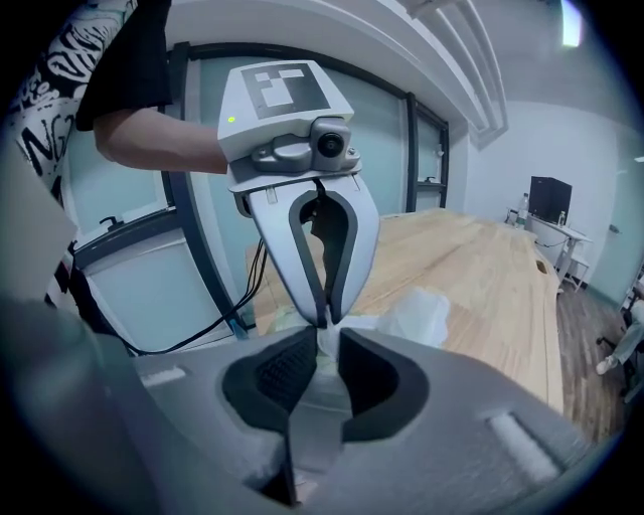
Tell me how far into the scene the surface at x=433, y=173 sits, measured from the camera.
1575mm
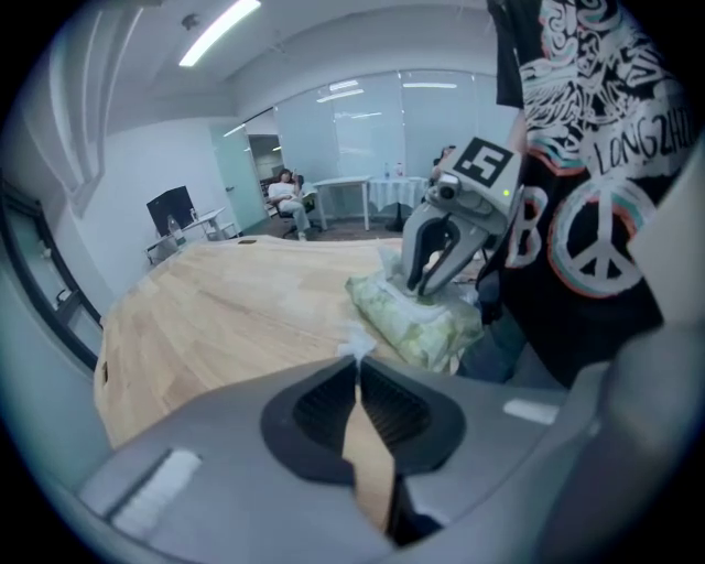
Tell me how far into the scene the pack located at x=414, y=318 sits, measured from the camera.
173mm
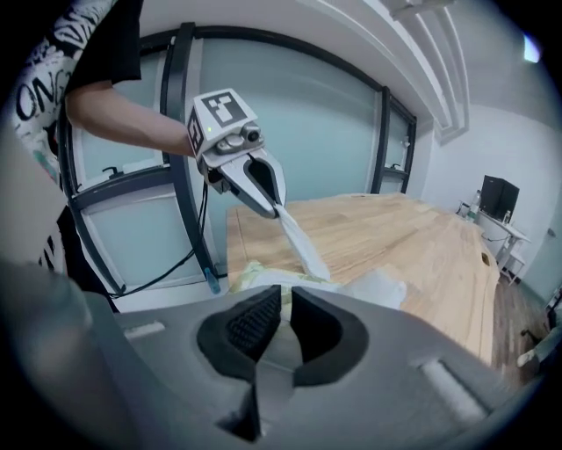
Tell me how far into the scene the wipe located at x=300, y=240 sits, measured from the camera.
184mm
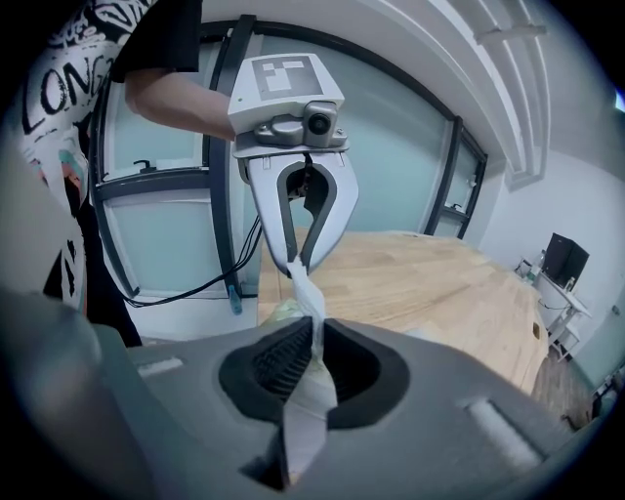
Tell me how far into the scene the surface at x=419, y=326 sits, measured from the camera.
205mm
